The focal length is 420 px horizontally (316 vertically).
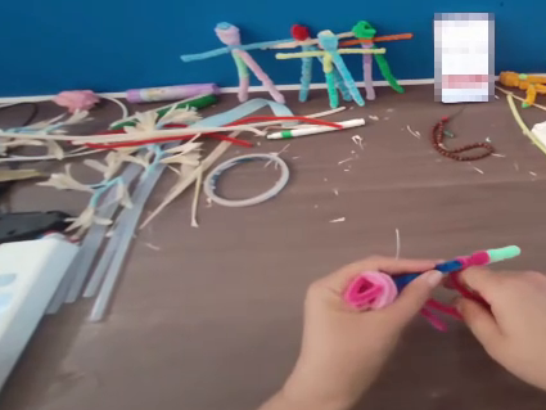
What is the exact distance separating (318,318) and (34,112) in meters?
0.575

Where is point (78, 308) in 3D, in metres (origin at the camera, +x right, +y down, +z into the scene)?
(-0.149, 0.109, 0.502)

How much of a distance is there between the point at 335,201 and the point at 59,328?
0.258m

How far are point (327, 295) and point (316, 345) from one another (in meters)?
0.034

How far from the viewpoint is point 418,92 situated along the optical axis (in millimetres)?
530

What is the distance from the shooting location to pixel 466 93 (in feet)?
1.564

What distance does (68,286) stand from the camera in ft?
1.686

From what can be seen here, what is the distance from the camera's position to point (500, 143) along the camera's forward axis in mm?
446

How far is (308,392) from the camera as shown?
0.282m

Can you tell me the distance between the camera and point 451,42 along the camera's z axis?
0.429 meters

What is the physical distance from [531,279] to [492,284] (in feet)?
0.082

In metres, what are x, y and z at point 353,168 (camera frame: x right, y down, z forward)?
(0.086, -0.052, 0.493)

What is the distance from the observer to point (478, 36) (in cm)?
41.4

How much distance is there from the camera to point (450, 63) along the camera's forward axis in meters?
0.445

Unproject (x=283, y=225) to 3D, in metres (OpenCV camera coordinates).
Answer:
(0.013, 0.027, 0.477)

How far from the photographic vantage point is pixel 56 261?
1.690 feet
